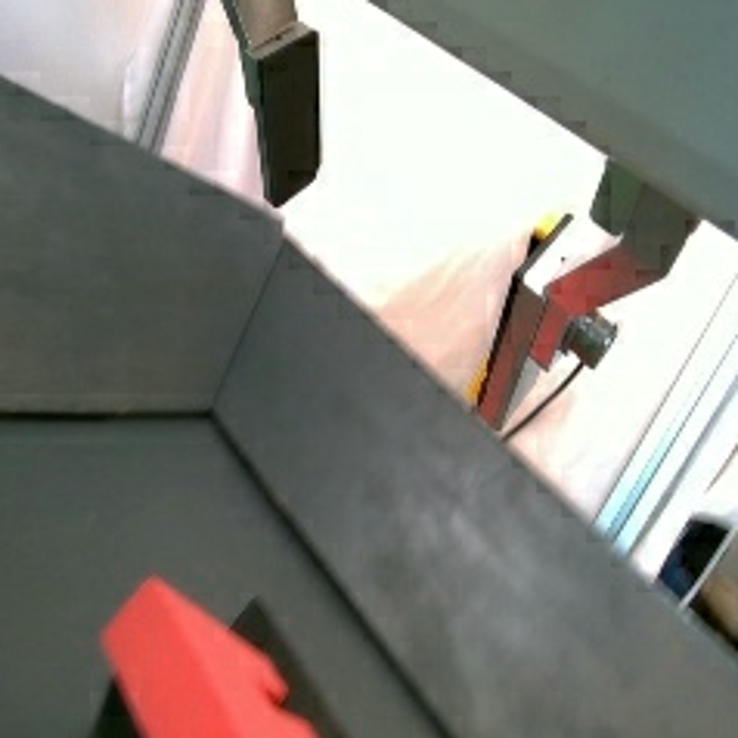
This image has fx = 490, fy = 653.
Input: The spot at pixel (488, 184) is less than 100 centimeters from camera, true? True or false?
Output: true
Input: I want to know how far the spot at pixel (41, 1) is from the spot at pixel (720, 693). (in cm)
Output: 114.4 centimeters
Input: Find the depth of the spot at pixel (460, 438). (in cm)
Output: 51.3 centimeters
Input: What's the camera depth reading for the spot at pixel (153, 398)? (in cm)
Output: 46.8 centimeters
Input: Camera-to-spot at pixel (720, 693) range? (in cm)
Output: 39.7 centimeters
